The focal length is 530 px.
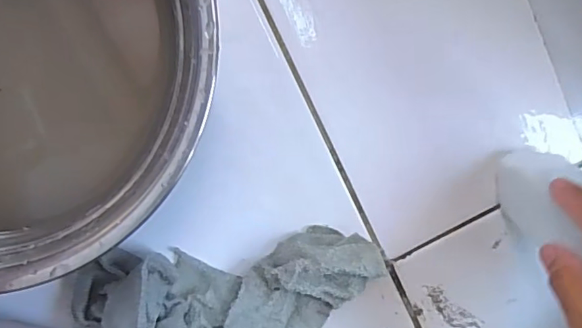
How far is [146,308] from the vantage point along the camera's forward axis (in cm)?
28.4

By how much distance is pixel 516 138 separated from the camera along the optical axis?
349mm

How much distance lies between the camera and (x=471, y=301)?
358mm

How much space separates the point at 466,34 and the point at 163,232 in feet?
0.741

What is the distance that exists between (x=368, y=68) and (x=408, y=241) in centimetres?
11.4

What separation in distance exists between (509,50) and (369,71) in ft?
0.295

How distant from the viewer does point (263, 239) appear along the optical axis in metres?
0.331

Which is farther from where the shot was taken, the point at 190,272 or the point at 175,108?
the point at 190,272

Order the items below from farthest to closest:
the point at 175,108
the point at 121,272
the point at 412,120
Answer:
the point at 412,120 → the point at 121,272 → the point at 175,108

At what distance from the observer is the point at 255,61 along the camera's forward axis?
0.317 meters

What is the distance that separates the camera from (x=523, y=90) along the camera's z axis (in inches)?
13.71

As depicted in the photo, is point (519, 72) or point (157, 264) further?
point (519, 72)

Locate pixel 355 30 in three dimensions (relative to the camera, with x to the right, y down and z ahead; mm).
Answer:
(39, -81, 330)

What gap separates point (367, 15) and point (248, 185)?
12.7cm

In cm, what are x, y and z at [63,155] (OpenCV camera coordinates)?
(-14.8, -0.6, 33.4)

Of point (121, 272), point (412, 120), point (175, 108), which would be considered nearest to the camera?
point (175, 108)

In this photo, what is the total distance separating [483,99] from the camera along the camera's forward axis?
1.136 feet

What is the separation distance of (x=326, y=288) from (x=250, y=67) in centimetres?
13.9

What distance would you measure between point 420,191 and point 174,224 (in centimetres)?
15.9

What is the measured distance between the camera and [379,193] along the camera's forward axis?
1.122 ft

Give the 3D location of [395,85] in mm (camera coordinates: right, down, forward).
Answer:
(65, -49, 339)

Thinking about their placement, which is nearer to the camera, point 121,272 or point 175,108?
point 175,108

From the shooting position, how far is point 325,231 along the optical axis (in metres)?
0.334
